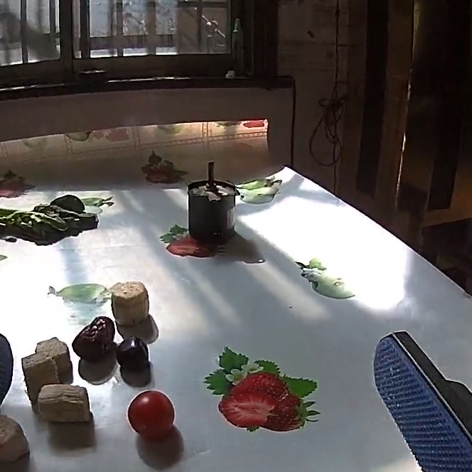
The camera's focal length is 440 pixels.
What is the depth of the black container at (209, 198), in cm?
53.4
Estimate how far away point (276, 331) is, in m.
0.359
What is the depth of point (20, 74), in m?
1.384
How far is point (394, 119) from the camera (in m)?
1.305
